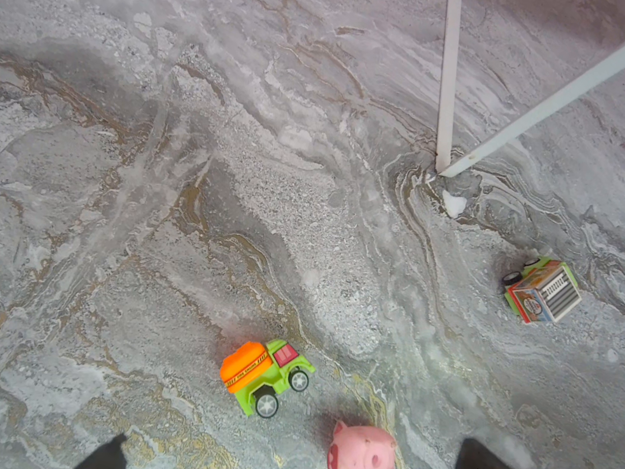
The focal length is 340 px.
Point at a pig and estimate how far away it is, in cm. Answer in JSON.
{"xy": [363, 447], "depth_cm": 20.0}
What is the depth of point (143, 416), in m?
0.20
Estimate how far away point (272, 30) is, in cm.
24.9
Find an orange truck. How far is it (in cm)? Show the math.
Position in the image: (265, 368)
Endpoints: (236, 398), (295, 350)
Span in the image = √((295 − 236)² + (398 − 350)²) = 76 px
Actual span ≈ 4.2 cm
Depth = focal length × actual span ÷ span in the image = 340 × 4.2 ÷ 76 = 18.8 cm
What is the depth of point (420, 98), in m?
0.27
